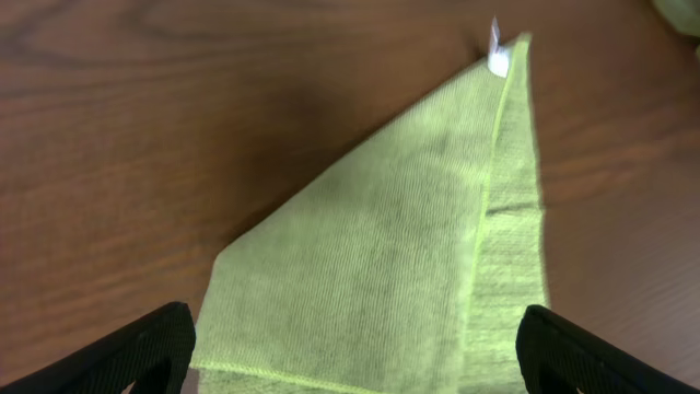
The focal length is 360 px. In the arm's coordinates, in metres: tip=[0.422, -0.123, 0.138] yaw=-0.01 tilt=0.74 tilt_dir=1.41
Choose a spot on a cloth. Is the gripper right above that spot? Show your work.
Cloth: pixel (373, 290)
Spot straight below the gripper: (322, 309)
Gap right in the image ≈ 0.033 m
Gap up in the image ≈ 0.012 m
Image right, in the arm's axes = (cos(yaw), sin(yaw)) = (cos(-0.01), sin(-0.01)) = (1.000, -0.010)
Image up, in the arm's axes = (-sin(yaw), cos(yaw)) = (0.010, 1.000)
Move = gap right · image right + gap up · image up = 0.033 · (1.000, -0.010) + 0.012 · (0.010, 1.000) = (0.033, 0.012) m
Goal = tip + move = (0.422, -0.123) + (0.033, 0.012) = (0.455, -0.111) m
Length of the move = √(0.033² + 0.012²) = 0.035 m
Lined up (within 0.02 m)? 0.035 ≥ 0.02, so no
